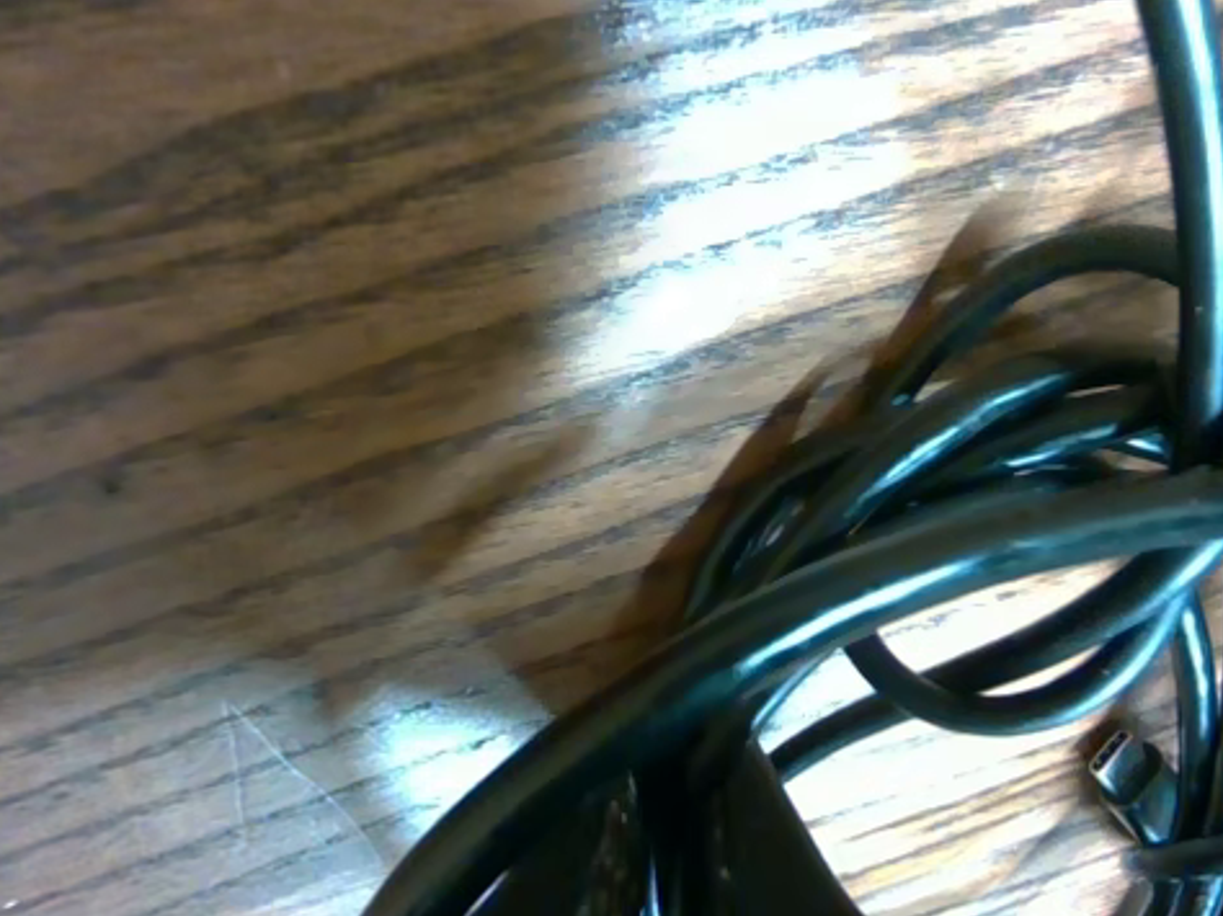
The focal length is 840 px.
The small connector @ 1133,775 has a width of 0.4 inches.
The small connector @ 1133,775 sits 5.0 inches from the camera.
